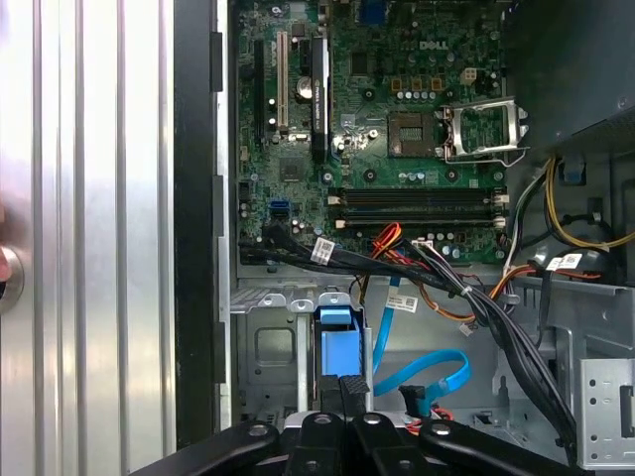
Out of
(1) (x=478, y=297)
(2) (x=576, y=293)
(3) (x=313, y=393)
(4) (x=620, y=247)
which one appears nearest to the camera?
(3) (x=313, y=393)

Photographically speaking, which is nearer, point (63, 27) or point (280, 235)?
point (280, 235)

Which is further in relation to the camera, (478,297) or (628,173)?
(628,173)

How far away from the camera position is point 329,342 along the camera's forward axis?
215 mm

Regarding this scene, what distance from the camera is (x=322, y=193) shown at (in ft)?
1.168

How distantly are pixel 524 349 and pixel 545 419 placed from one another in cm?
8.6

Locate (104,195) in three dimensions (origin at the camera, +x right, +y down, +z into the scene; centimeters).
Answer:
(-19.9, -4.4, 37.0)

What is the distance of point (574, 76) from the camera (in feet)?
0.902

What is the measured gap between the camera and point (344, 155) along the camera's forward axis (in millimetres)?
357

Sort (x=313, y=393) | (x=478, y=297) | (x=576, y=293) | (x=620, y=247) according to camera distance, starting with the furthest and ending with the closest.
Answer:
(x=620, y=247), (x=478, y=297), (x=576, y=293), (x=313, y=393)

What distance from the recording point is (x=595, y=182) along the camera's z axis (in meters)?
0.370

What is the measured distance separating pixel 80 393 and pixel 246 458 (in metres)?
0.349

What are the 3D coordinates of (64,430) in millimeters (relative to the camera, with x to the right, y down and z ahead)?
(-235, 177, 366)

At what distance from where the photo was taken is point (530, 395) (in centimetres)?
24.8

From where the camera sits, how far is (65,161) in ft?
1.210

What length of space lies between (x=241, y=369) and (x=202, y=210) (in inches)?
8.36

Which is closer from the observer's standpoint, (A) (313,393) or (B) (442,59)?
(A) (313,393)

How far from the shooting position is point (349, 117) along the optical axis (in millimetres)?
359

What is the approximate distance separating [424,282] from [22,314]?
367mm

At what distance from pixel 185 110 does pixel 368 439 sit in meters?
0.172

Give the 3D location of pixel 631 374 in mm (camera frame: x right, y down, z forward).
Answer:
(173, 72, 213)

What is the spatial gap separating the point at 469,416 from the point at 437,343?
7.3cm

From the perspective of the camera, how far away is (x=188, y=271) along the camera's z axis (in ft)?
0.647
